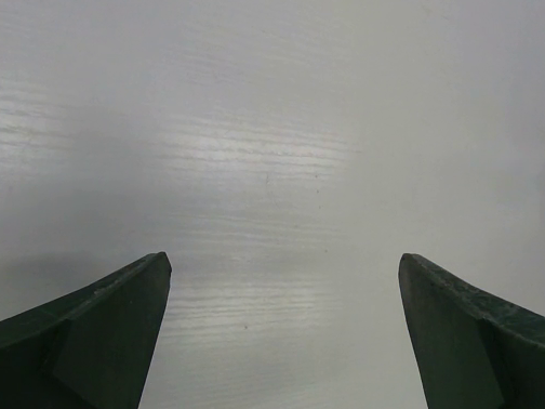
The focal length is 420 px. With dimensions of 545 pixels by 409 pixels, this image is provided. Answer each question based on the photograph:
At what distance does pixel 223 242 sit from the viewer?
212mm

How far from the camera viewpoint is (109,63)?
0.605 ft

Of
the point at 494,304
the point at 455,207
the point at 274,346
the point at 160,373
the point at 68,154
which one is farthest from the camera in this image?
the point at 455,207

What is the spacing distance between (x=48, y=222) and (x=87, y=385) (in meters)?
0.100

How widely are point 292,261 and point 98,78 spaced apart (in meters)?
0.128

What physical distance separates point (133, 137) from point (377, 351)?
19.3 cm

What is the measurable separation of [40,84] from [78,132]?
0.86 inches

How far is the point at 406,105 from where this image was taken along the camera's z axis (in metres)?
0.269

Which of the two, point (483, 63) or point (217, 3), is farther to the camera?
point (483, 63)

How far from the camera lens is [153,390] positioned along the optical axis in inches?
7.78

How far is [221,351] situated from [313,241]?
7.6 cm

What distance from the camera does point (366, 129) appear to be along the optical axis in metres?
0.253

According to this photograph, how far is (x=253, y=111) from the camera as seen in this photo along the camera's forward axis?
0.712 ft

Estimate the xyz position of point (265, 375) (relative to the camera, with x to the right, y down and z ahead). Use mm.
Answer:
(-4, 93, 226)

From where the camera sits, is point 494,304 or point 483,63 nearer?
point 494,304

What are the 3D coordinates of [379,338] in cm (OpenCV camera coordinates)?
(6.9, 8.6, 26.5)

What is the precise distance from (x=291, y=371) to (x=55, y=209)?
146 mm

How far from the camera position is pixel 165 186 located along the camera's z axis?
19.8 cm

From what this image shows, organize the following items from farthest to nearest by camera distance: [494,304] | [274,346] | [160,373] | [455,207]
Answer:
[455,207] > [274,346] > [160,373] > [494,304]

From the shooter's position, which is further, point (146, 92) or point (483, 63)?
point (483, 63)

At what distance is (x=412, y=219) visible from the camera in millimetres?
276

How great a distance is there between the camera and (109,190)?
0.610 ft

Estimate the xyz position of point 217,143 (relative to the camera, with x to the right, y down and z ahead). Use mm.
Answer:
(-26, -30, 209)
